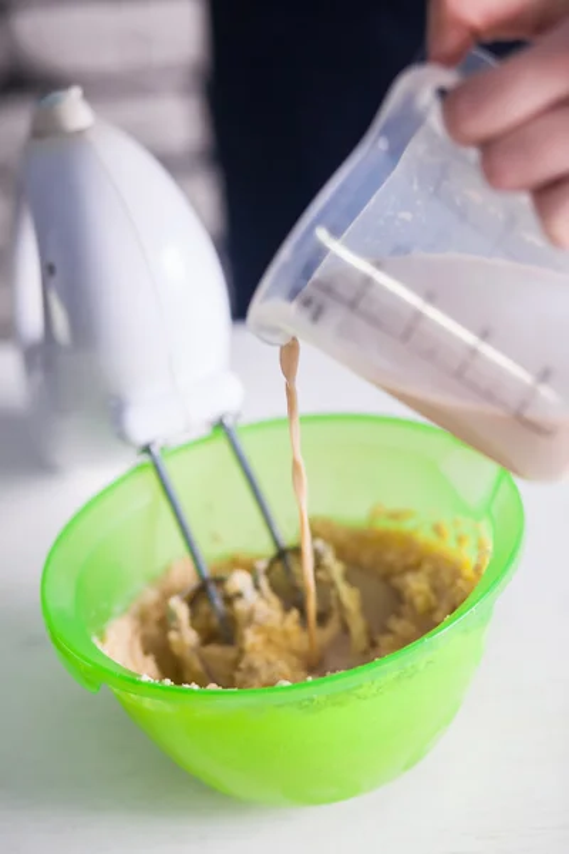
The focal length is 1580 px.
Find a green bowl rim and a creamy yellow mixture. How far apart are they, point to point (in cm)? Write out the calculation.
Green bowl rim: pixel (302, 686), depth: about 63.7 cm
Creamy yellow mixture: pixel (272, 618), depth: about 77.7 cm
Gap in the image plane: about 1.7 cm
Depth gap = 77.7 - 63.7 = 14.0 cm
Total distance = sqrt(gap in the image plane^2 + depth gap^2) = sqrt(1.7^2 + 14.0^2) = 14.1 cm
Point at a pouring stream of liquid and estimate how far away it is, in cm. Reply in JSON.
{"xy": [300, 490], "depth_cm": 75.3}
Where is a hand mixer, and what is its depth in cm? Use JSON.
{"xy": [120, 305], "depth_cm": 87.6}
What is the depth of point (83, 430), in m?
0.914
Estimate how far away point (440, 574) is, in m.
0.790
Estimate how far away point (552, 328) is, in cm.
65.0
